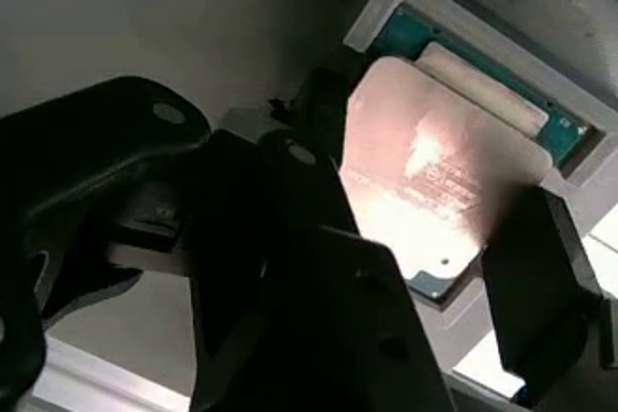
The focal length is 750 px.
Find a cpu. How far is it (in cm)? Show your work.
Pixel: (433, 169)
Edges: (348, 101), (490, 229)
Size in pixels = sqrt((490 - 348)^2 + (229 - 101)^2) = 191 px
Actual size ≈ 4.0 cm
Distance from the camera = focal length * actual size / size in pixels = 750 * 4.0 / 191 = 15.7 cm
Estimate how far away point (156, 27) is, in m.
0.150
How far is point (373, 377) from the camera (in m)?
0.074
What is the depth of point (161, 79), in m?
0.156
